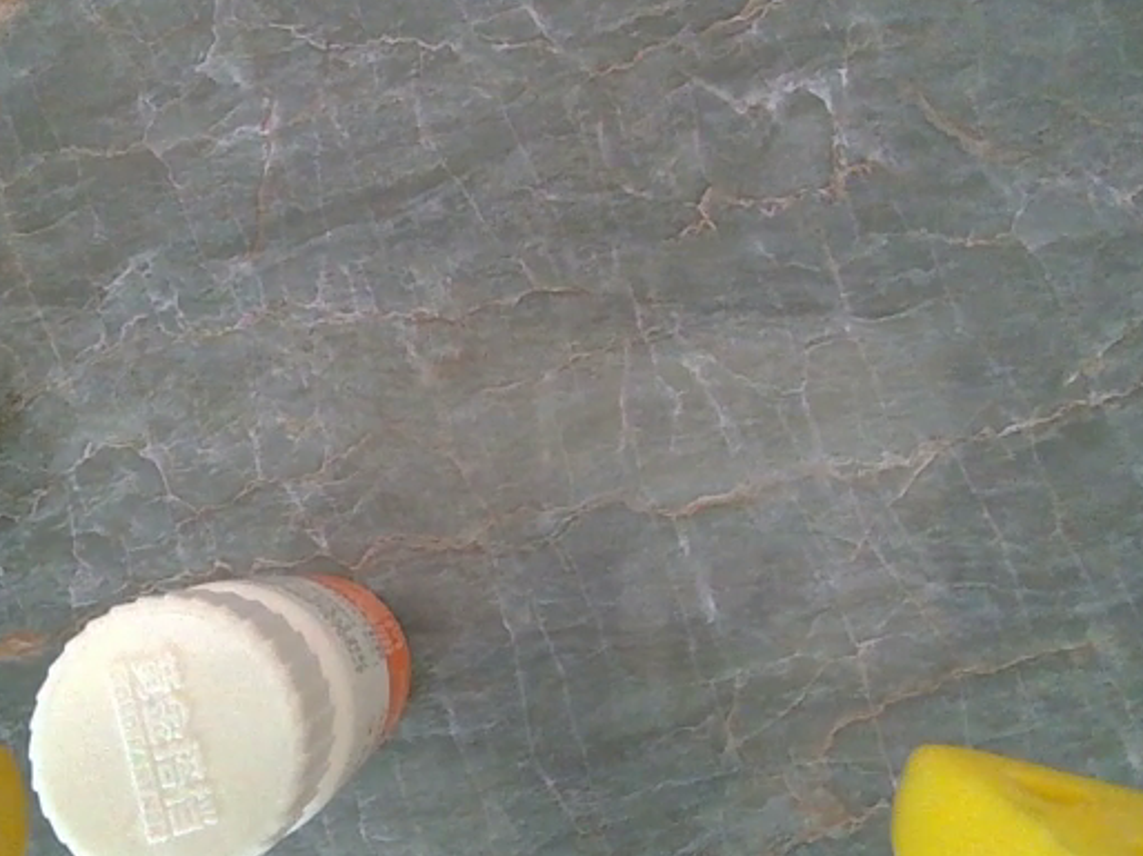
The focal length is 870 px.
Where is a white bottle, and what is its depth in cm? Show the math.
Pixel: (203, 719)
Opposite edges: (130, 605), (301, 821)
Size in the image = √((301 - 130)² + (821 - 605)²) = 275 px
True size ≈ 3.9 cm
Depth = focal length × true size / size in the image = 870 × 3.9 / 275 = 12.3 cm
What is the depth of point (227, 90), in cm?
22.0
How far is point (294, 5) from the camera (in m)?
0.220
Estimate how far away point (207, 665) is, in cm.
12.1
